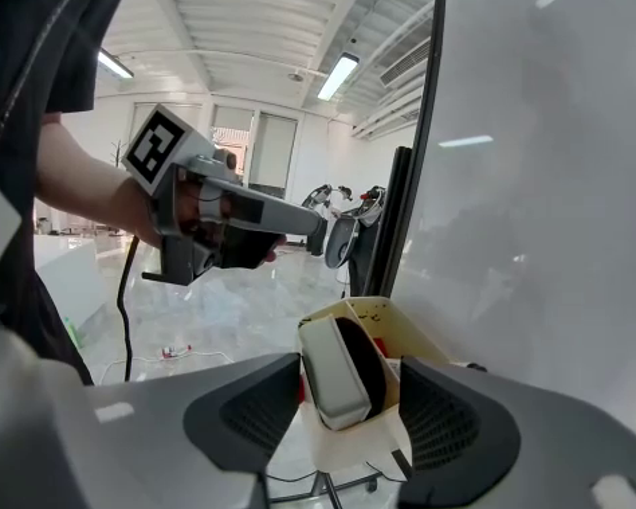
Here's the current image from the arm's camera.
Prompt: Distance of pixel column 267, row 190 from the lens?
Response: approximately 415.5 cm

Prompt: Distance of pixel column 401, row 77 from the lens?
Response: approximately 166.1 cm

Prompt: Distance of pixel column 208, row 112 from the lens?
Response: approximately 322.7 cm

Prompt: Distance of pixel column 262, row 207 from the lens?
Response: approximately 15.6 cm

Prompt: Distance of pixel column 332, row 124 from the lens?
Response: approximately 373.5 cm

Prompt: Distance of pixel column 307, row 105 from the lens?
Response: approximately 335.4 cm

